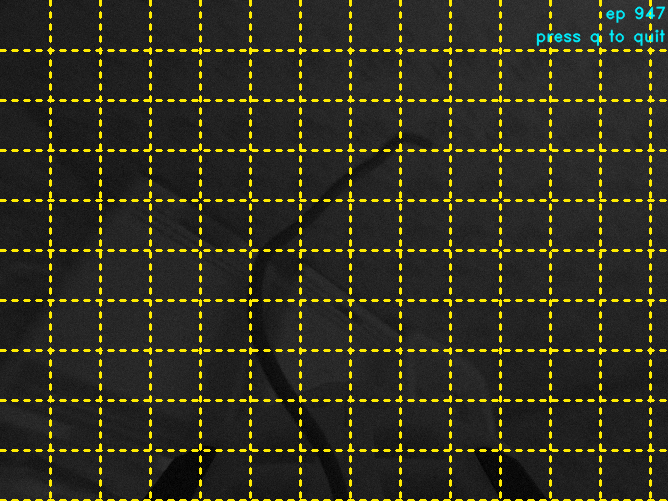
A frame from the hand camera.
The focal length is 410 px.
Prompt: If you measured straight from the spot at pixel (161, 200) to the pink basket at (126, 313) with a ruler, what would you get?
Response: Straight line: 14.6 centimeters.

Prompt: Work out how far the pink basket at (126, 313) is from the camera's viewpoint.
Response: Estimated at 49.5 centimeters.

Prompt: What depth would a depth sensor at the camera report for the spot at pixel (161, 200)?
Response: The depth is 52.1 centimeters.

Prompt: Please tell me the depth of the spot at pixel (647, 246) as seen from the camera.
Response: About 61.3 centimeters from the camera.

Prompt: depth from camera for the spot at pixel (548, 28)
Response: Somewhere near 42.9 centimeters.

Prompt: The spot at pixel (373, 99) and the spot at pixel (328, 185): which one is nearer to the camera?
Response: That would be the spot at pixel (373, 99).

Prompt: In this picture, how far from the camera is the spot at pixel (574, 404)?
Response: The camera is 90.8 centimeters from the spot at pixel (574, 404).

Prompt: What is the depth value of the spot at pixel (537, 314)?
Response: Close to 75.1 centimeters.

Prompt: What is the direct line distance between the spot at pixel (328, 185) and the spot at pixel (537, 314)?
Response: Somewhere around 46.1 centimeters.

